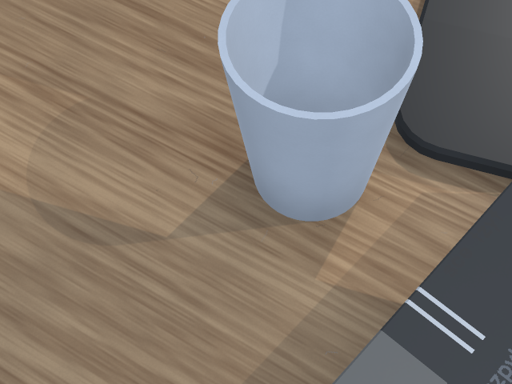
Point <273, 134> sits 32.6cm from the camera.
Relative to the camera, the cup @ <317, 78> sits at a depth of 39.0cm.
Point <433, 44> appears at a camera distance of 43.1cm.
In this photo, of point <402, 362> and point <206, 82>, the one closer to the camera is point <402, 362>.
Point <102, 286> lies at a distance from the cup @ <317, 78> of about 13.2cm.
